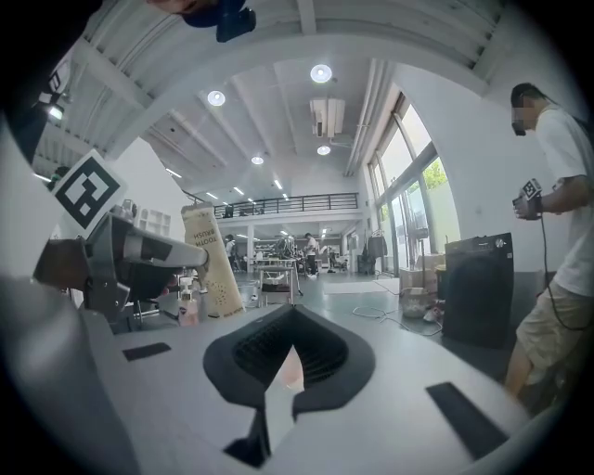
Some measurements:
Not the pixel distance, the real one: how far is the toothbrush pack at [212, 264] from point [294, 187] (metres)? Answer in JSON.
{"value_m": 6.8}

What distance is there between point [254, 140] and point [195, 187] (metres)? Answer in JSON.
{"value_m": 4.8}

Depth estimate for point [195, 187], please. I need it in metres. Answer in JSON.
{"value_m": 7.1}

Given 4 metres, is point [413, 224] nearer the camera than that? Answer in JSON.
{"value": true}

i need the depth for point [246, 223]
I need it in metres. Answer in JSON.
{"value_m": 6.4}

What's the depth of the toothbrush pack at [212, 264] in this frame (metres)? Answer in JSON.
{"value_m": 0.2}

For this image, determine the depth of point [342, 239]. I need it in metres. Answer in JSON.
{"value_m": 7.0}

